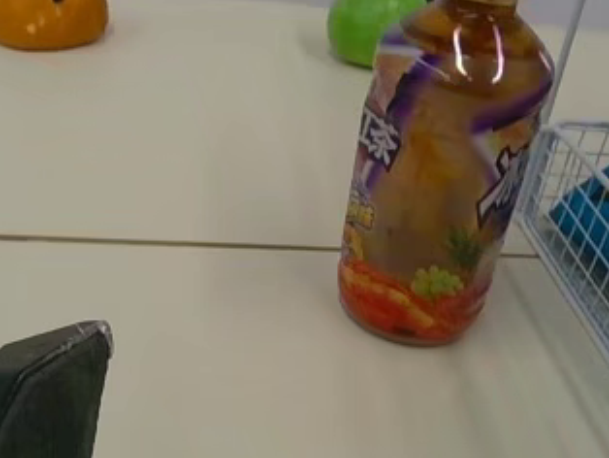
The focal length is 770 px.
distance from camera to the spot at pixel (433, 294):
29 cm.
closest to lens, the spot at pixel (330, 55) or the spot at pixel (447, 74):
The spot at pixel (447, 74).
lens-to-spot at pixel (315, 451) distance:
25 cm.
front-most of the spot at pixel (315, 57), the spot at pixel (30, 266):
The spot at pixel (30, 266).
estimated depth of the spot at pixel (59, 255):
33 cm.
